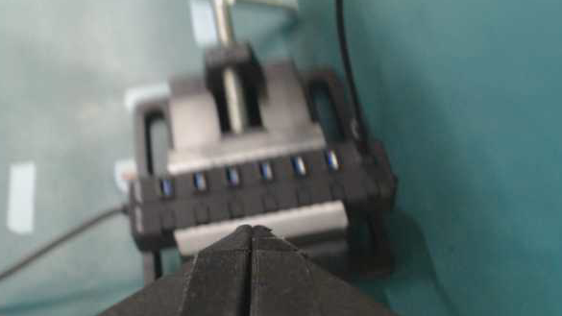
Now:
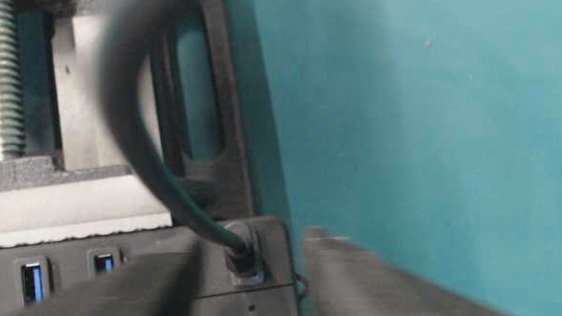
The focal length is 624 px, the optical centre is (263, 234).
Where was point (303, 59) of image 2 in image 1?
[383, 103]
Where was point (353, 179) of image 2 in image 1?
[419, 154]
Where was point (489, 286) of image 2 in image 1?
[509, 200]
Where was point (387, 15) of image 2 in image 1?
[428, 79]
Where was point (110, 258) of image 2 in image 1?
[298, 160]
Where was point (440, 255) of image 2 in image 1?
[476, 187]
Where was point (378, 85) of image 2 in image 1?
[427, 110]
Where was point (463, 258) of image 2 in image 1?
[491, 187]
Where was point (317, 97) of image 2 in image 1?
[393, 119]
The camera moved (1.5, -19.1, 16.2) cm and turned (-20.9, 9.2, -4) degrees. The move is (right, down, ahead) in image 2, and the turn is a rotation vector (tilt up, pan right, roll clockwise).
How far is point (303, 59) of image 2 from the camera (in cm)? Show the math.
Match in image 1: (383, 103)
Lens distortion: small
With the camera's turn undone = (383, 103) rotated by (20.9, -9.2, 4) degrees = (310, -155)
Parallax in y = -155 - 59 = -214 px
Pixels from centre = -155 - 234 = -389 px
Depth = (focal length * move down - pixels from centre * move ahead) / parallax = (624 * (-19.1) - (-389) * 16.2) / (-214) = (-11918.4 - (-6301.8)) / (-214) = -5616.6 / (-214) = 26.2 cm
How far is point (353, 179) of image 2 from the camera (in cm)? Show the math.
Match in image 1: (419, 154)
Lens distortion: small
With the camera's turn undone = (419, 154) rotated by (20.9, -9.2, 4) degrees = (341, -85)
Parallax in y = -85 - 179 = -264 px
Pixels from centre = -85 - 234 = -319 px
Depth = (focal length * move down - pixels from centre * move ahead) / parallax = (624 * (-19.1) - (-319) * 16.2) / (-264) = (-11918.4 - (-5167.8)) / (-264) = -6750.6 / (-264) = 25.6 cm
